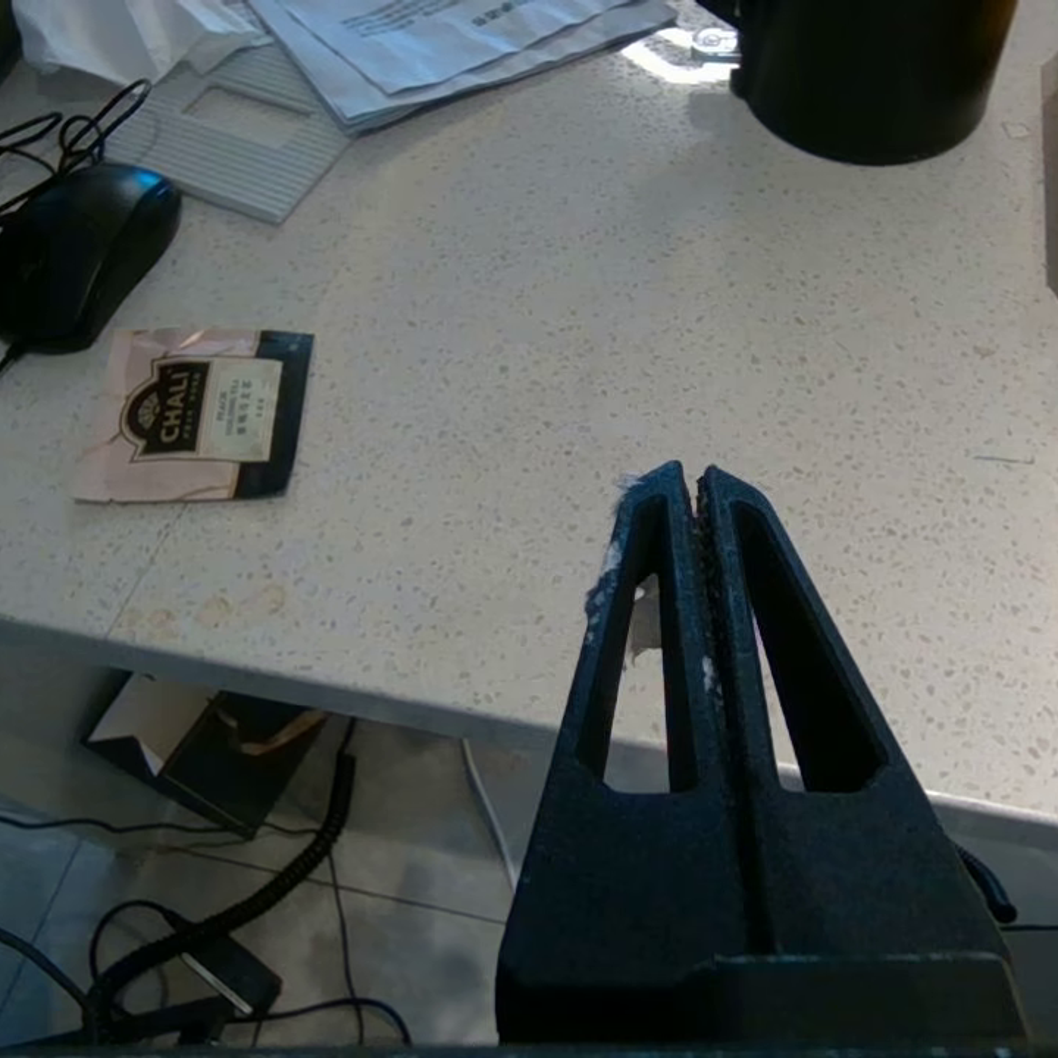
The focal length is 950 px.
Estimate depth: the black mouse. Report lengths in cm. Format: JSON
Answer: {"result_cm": 45.0}
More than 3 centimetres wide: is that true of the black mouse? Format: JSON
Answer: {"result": true}
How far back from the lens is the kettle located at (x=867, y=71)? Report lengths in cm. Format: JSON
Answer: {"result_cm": 46.1}
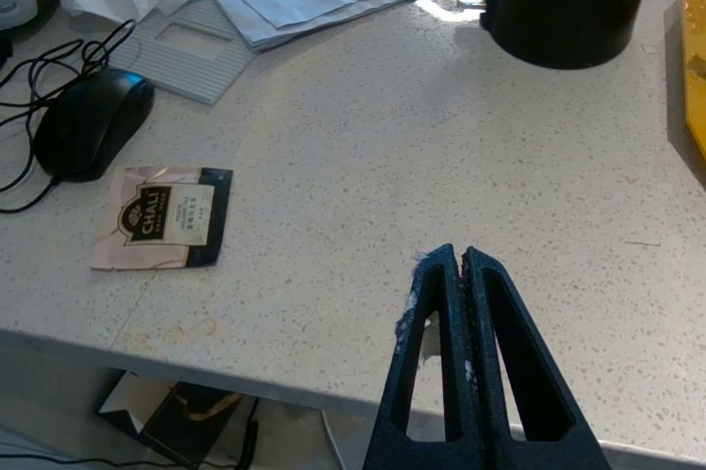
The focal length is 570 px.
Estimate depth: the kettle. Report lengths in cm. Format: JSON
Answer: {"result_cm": 46.5}
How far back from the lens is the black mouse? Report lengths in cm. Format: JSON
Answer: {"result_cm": 45.2}
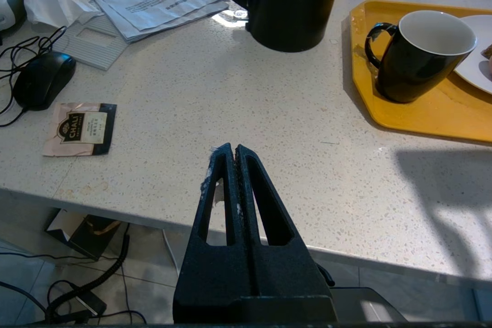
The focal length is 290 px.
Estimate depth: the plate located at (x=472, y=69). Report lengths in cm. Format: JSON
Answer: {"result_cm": 44.9}
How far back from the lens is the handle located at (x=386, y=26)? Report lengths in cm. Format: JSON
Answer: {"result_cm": 39.9}
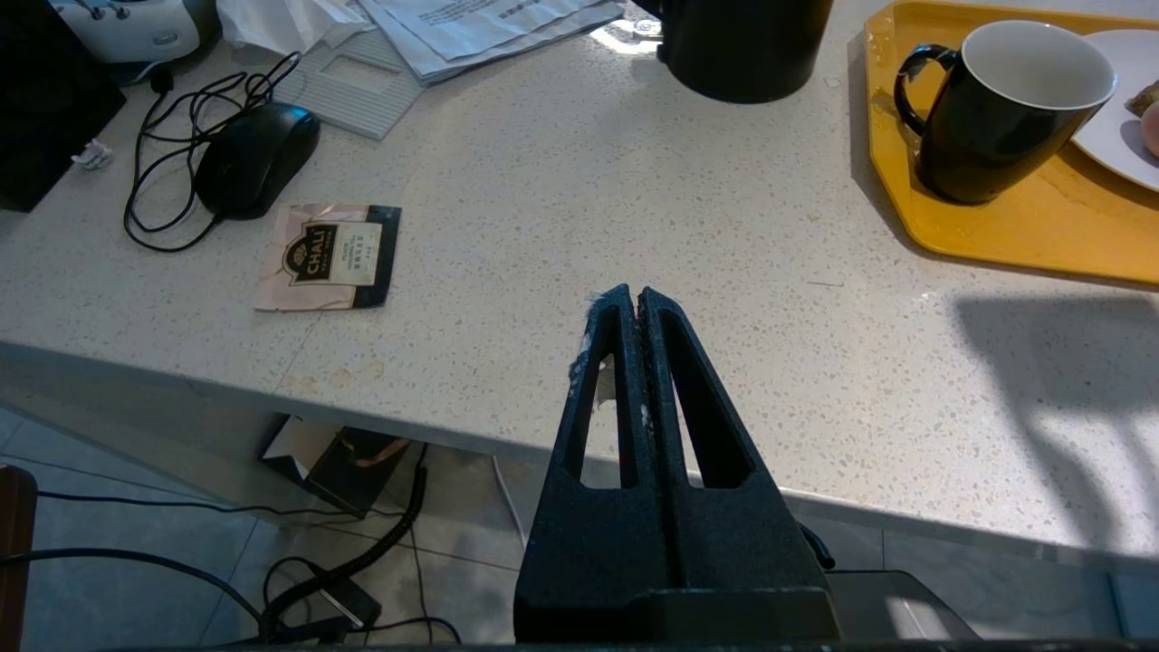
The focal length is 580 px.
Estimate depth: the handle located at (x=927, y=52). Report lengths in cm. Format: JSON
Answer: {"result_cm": 40.4}
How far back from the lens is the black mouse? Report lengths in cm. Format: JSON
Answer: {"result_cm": 45.2}
